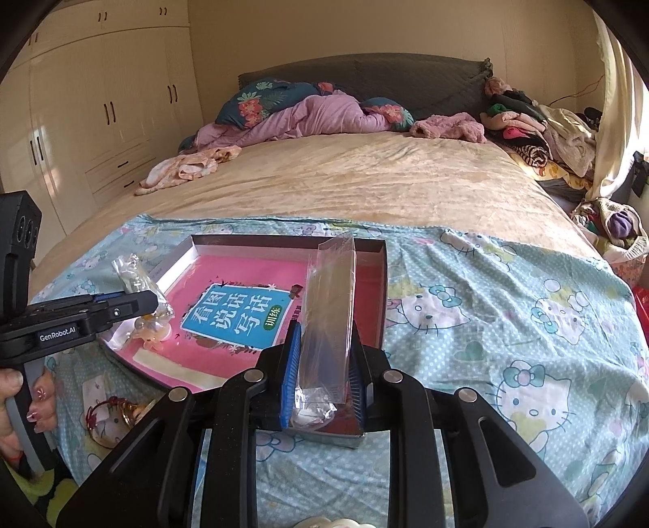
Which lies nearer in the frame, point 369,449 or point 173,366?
point 369,449

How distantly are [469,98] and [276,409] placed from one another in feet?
6.71

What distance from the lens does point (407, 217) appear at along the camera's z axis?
1.390 feet

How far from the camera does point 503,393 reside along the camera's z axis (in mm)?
149

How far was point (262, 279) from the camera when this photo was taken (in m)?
0.31

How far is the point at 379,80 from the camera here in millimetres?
1433

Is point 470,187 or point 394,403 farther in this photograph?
point 470,187

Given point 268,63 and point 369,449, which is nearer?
point 369,449

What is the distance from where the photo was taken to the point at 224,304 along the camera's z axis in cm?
27.9

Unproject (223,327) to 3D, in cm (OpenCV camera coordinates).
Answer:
(-10.7, 6.6, 25.0)

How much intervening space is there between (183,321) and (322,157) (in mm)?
751

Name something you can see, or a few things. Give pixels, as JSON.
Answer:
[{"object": "tall clear sleeve", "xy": [331, 309]}]

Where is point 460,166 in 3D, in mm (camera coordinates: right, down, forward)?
(447, -324, 673)

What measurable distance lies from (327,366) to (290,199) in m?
0.47

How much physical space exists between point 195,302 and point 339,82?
194.6cm

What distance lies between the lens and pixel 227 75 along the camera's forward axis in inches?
75.58

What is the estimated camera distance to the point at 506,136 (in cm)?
101.3

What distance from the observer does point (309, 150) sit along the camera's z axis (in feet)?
3.17
